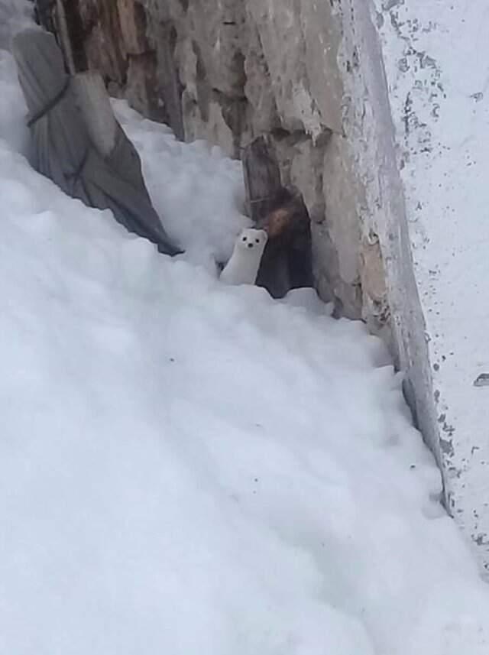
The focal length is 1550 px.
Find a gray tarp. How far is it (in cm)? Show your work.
Location: (76, 145)
Opposite edges: (14, 40), (168, 254)
Apparent span = √((168 - 14)² + (254 - 40)²) = 264 px
Actual span ≈ 40.0 cm
Distance from the camera = focal length · actual span / apparent span = 1550 · 40.0 / 264 = 234.8 cm
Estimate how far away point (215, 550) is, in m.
1.720
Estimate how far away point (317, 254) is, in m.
2.416
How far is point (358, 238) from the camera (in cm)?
218.1
